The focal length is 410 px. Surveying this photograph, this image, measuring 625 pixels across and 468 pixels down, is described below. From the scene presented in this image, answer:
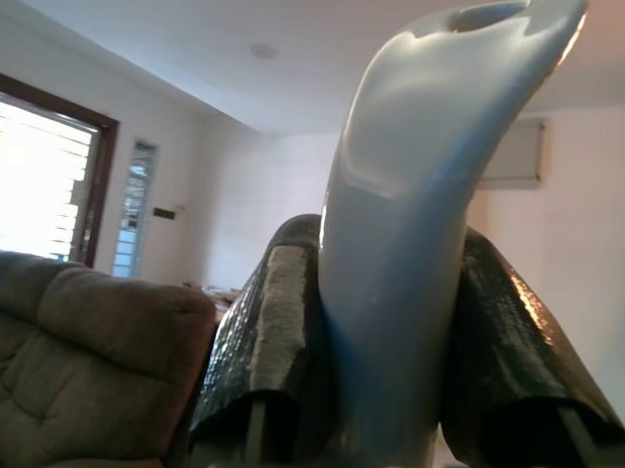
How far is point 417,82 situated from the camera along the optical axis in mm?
62

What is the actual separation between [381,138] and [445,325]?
0.029m

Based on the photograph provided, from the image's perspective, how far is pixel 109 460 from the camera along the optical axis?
0.796 meters

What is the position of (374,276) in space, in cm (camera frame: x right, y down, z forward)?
(0.9, 0.6, 5.8)

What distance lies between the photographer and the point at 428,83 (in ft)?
0.201

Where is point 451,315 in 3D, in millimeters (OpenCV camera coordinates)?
(20, 12, 60)

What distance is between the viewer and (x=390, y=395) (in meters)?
0.061

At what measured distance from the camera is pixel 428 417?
0.064 m

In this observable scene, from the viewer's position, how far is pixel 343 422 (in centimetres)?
6.4

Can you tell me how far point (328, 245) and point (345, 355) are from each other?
0.016 m

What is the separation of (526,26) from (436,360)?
51mm

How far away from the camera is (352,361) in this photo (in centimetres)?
6.0

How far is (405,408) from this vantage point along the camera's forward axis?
0.062 meters

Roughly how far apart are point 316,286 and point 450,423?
2.8 cm

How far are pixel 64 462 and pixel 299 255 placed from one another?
960 mm

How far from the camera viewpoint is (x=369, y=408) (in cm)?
6.2

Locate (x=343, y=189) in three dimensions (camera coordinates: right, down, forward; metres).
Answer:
(0.005, -0.007, 0.060)
